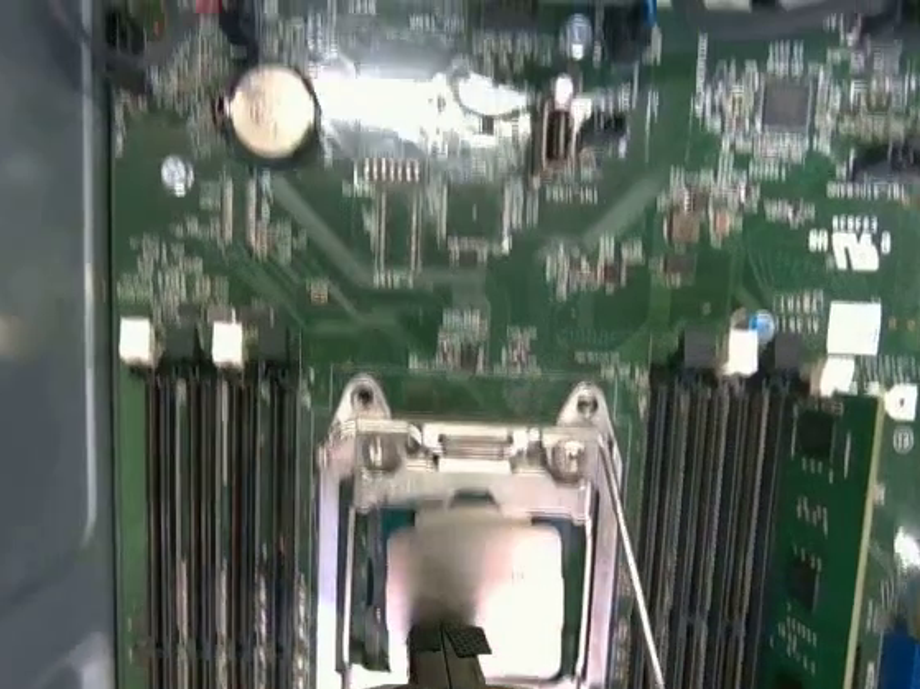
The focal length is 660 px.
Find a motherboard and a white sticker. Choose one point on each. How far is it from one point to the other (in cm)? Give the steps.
Motherboard: at (522, 311), depth ≈ 16.2 cm
White sticker: at (854, 321), depth ≈ 16.2 cm
Offset in the image plane ≈ 8.4 cm
Depth offset = 16.2 − 16.2 = 0.0 cm
Straight-line distance = √(offset in the image plane² + depth offset²) = √(8.4² + 0.0²) = 8.4 cm
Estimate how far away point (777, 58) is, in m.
0.156
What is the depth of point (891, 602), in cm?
17.1
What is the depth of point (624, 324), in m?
0.162
